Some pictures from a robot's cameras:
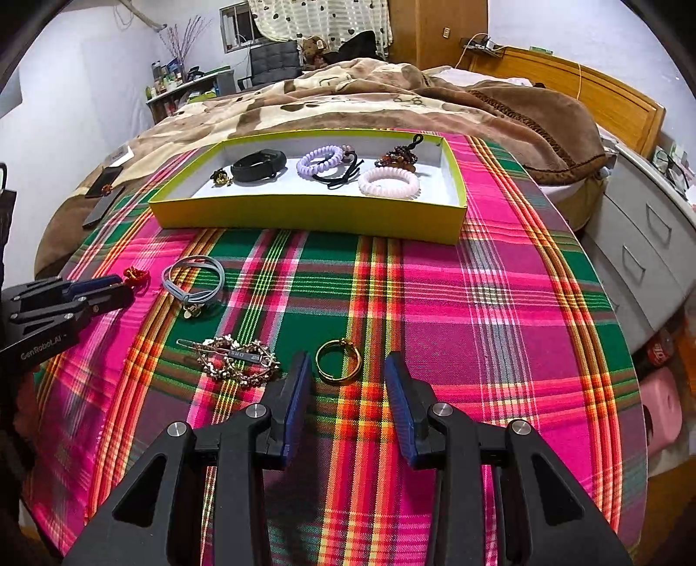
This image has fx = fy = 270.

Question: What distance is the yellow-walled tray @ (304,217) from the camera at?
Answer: roughly 18.6 cm

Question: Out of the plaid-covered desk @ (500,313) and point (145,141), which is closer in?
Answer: the plaid-covered desk @ (500,313)

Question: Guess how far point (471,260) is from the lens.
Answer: roughly 16.9 cm

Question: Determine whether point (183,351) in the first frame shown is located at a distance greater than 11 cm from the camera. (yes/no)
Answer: yes

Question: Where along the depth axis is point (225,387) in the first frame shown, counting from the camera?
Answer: roughly 12.3 cm

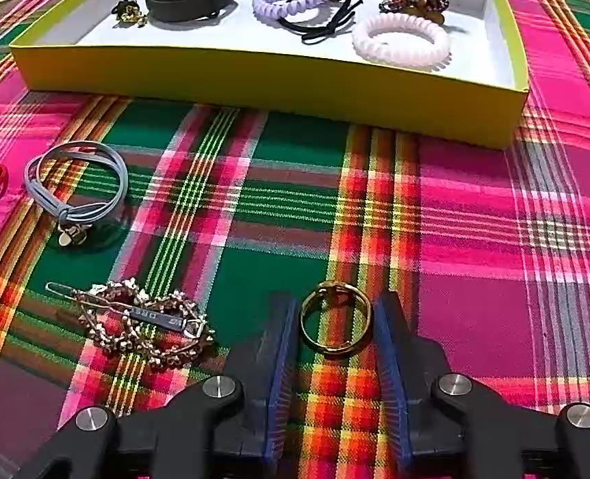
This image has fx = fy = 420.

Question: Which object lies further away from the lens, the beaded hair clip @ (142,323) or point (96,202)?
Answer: point (96,202)

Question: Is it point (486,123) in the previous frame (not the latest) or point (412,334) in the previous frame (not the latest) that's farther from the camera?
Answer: point (486,123) in the previous frame (not the latest)

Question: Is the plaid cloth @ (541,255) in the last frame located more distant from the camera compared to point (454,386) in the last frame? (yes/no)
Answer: yes

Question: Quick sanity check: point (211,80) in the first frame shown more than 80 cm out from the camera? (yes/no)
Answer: yes

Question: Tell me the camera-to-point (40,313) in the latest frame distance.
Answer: roughly 13.4 cm

